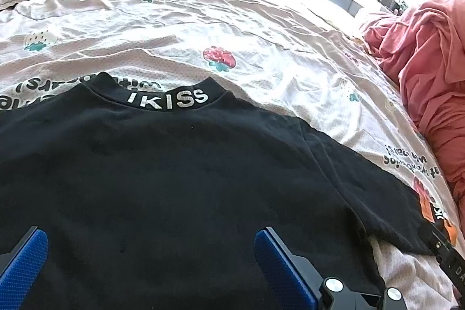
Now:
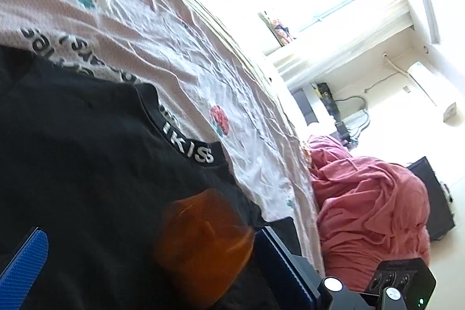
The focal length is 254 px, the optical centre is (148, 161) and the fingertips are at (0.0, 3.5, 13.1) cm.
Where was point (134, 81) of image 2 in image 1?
[90, 78]
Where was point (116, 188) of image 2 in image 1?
[82, 171]
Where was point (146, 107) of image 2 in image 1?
[101, 93]
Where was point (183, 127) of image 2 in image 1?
[166, 86]
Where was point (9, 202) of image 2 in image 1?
out of view
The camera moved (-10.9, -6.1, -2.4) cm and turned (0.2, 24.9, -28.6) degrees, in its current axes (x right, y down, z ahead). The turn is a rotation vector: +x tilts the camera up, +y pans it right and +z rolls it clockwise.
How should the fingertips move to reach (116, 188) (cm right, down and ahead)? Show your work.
Same point in image 1: (82, 171)
Lens distortion: small
Without the rotation = (82, 171) rotated by (-0.2, -24.9, 28.6) degrees = (-51, 102)
Disparity in x = -51 - 116 = -167 px
Pixels from centre = -51 - 148 = -199 px
Depth = (focal length * move right - pixels from centre * move ahead) / disparity = (254 * (-10.9) - (-199) * (-2.4)) / (-167) = (-2768.6 - 477.6) / (-167) = -3246.2 / (-167) = 19.4 cm
Right of the camera = (x - centre x) * depth / focal length = (116 - 148) * 19.4 / 254 = -2.4 cm
Down from the camera = (y - centre y) * depth / focal length = (188 - 161) * 19.4 / 254 = 2.1 cm
Offset = (right, down, depth) - fingertips = (-2.4, 2.1, 19.4) - (0.0, 3.5, 13.1) = (-2.4, -1.4, 6.3) cm
Would closing now pinch that exact spot? no
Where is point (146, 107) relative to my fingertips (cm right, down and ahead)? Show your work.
Same point in image 1: (101, 93)
Lens distortion: small
Without the rotation = (101, 93) rotated by (-0.2, -24.9, 28.6) degrees = (23, 37)
Disparity in x = 23 - 146 = -123 px
Pixels from centre = 23 - 148 = -125 px
Depth = (focal length * move right - pixels from centre * move ahead) / disparity = (254 * (-10.9) - (-125) * (-2.4)) / (-123) = (-2768.6 - 300) / (-123) = -3068.6 / (-123) = 24.9 cm
Right of the camera = (x - centre x) * depth / focal length = (146 - 148) * 24.9 / 254 = -0.2 cm
Down from the camera = (y - centre y) * depth / focal length = (107 - 161) * 24.9 / 254 = -5.3 cm
Offset = (right, down, depth) - fingertips = (-0.2, -5.3, 24.9) - (0.0, 3.5, 13.1) = (-0.2, -8.8, 11.8) cm
Would closing now pinch that exact spot? no
